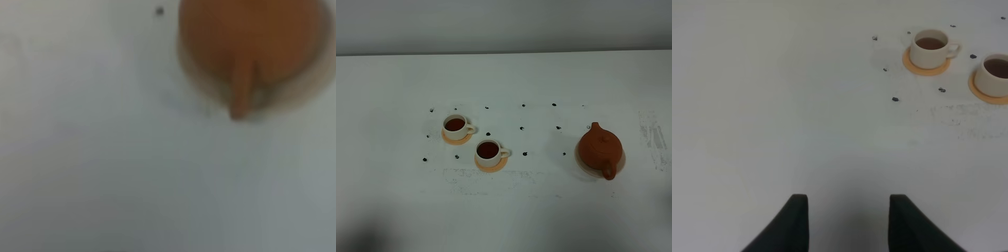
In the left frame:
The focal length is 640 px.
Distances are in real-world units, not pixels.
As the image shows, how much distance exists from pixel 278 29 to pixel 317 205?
10.7cm

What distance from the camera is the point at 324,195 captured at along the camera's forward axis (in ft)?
1.237

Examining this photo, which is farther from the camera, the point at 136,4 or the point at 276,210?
the point at 136,4

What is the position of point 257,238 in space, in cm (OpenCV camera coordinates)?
(5.3, 6.6, 37.2)

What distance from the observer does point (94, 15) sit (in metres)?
0.450

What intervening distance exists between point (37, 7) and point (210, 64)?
15.3cm

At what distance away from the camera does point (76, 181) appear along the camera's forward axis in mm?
402

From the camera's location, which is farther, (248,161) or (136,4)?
(136,4)

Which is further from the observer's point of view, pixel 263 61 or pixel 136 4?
pixel 136 4

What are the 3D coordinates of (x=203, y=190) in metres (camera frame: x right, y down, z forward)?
(0.021, 0.040, 0.388)

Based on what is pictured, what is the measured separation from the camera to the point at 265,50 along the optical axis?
14.24 inches

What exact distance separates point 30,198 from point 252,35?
0.167 meters

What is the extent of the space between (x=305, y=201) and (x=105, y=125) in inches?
5.35

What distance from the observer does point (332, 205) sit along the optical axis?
37.4 cm

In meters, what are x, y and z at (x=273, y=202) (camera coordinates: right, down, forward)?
(0.063, 0.046, 0.379)

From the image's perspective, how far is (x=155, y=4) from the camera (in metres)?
0.447

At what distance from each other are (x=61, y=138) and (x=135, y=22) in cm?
9.5

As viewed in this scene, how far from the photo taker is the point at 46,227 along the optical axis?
0.392m

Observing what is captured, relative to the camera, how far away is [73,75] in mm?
433

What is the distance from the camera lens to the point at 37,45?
44.6 centimetres
